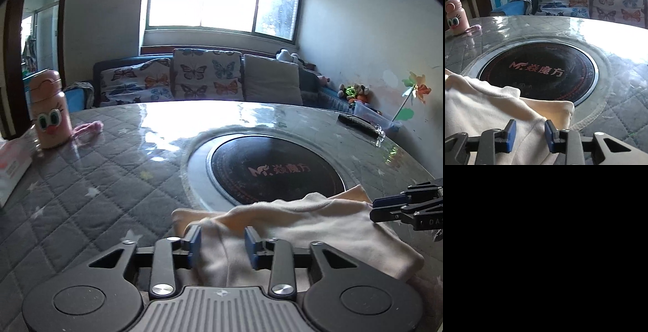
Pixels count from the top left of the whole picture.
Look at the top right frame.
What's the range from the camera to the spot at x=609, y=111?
8 inches

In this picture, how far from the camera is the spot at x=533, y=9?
68 inches

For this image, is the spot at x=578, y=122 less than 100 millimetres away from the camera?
no

